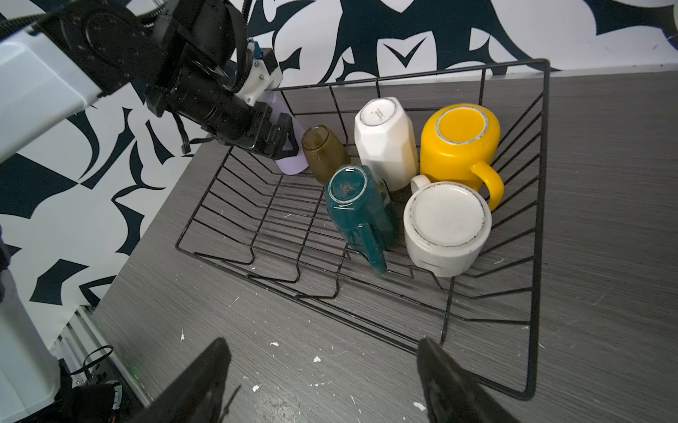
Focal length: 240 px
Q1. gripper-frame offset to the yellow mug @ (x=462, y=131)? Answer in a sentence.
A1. In the tool frame, the yellow mug @ (x=462, y=131) is offset from the fingertips by 156 mm to the right, 46 mm up and 207 mm forward.

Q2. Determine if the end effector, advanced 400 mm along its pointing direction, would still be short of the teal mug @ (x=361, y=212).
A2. No.

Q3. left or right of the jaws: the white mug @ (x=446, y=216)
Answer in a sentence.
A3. With the gripper as reference, the white mug @ (x=446, y=216) sits to the right.

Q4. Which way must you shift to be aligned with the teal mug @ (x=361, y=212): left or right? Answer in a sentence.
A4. To line up with the teal mug @ (x=361, y=212), the gripper must shift right.

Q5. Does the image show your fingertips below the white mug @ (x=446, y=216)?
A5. Yes.

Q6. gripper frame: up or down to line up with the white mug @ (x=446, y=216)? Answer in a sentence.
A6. For pointing at the white mug @ (x=446, y=216), the required vertical shift in the gripper frame is down.

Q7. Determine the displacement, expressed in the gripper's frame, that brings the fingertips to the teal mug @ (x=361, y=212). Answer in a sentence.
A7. The hand-frame displacement from the fingertips to the teal mug @ (x=361, y=212) is 45 mm to the right, 30 mm down and 173 mm forward.

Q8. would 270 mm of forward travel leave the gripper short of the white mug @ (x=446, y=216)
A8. No.

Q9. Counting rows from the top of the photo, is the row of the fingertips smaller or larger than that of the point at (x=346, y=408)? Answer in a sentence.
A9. The row number is smaller for the fingertips.

